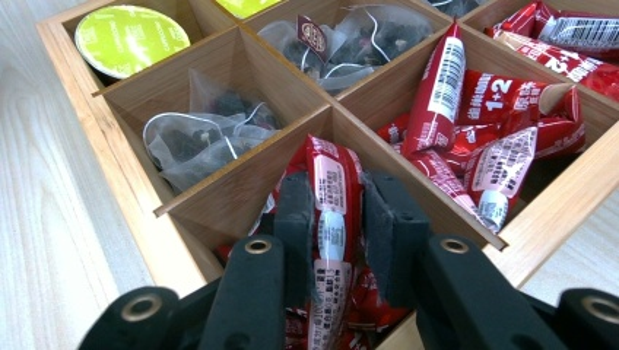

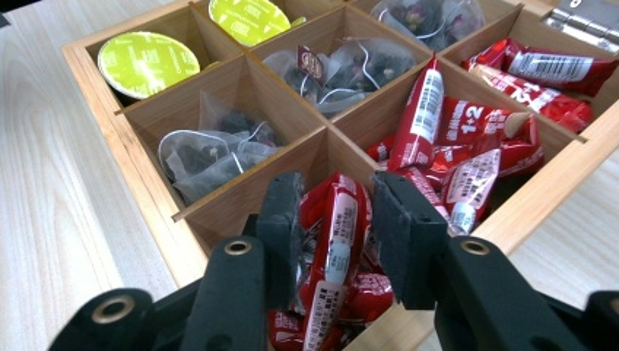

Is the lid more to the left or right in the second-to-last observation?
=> left
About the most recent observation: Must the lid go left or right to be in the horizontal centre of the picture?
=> right
